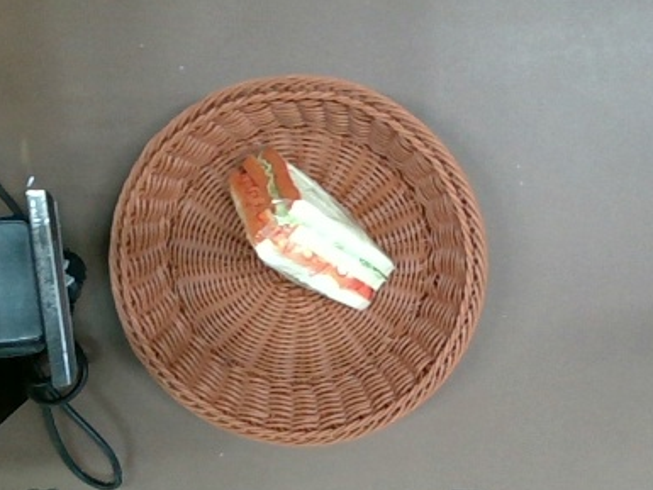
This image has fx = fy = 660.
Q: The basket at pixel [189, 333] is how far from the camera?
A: approx. 22.1 in
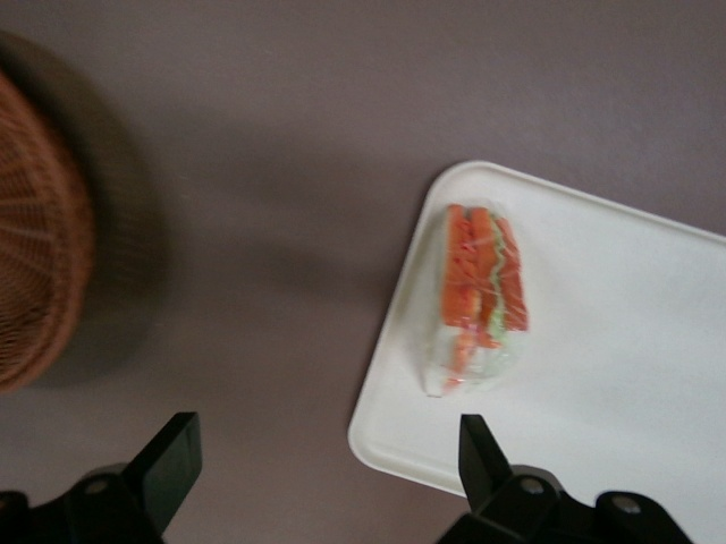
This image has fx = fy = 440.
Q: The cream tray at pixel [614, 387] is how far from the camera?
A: approx. 13.5 in
